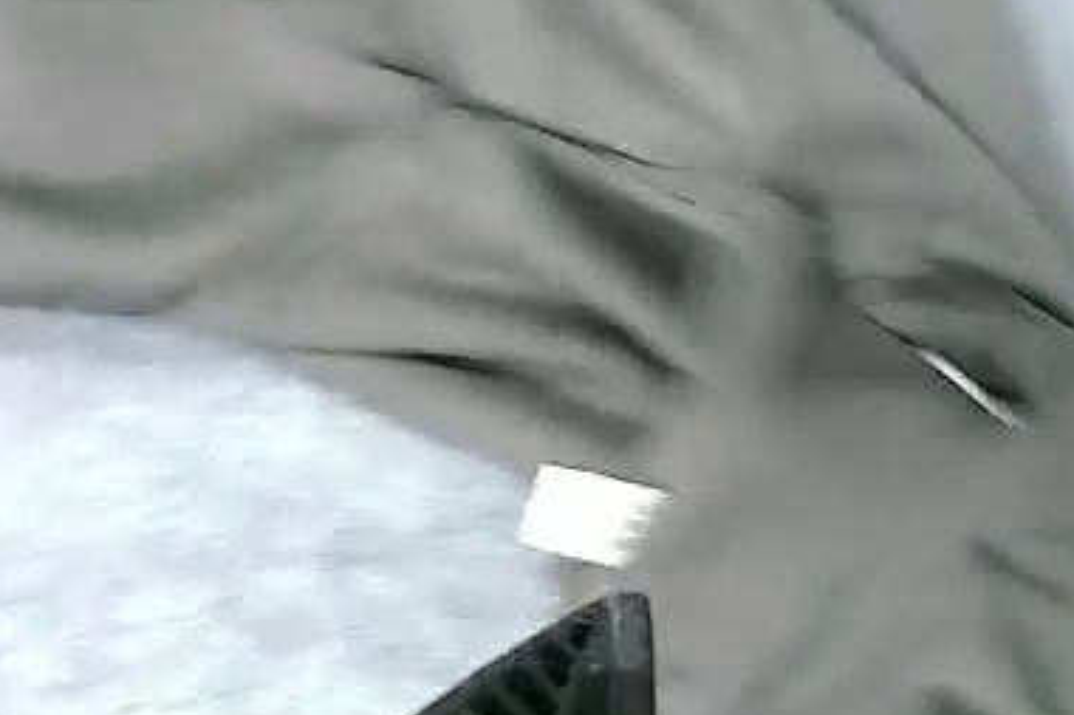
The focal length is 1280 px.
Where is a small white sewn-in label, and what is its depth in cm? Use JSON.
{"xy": [586, 515], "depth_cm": 25.6}
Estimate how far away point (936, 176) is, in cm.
25.4
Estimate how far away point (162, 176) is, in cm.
25.8
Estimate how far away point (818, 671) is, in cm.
25.6
